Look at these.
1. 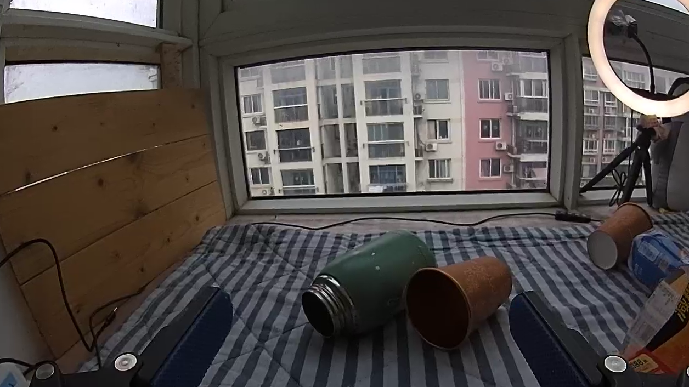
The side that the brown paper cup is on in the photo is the right.
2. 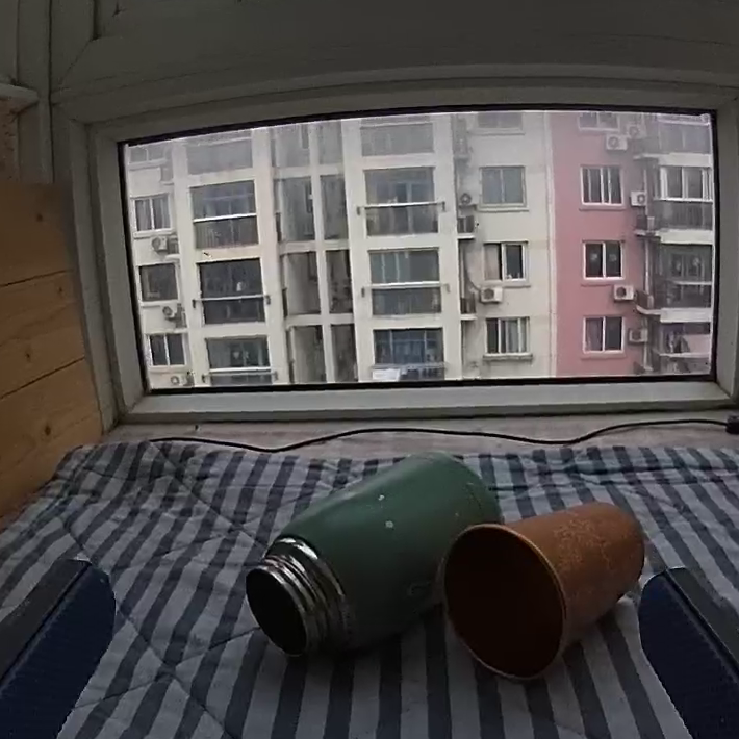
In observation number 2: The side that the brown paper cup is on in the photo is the right.
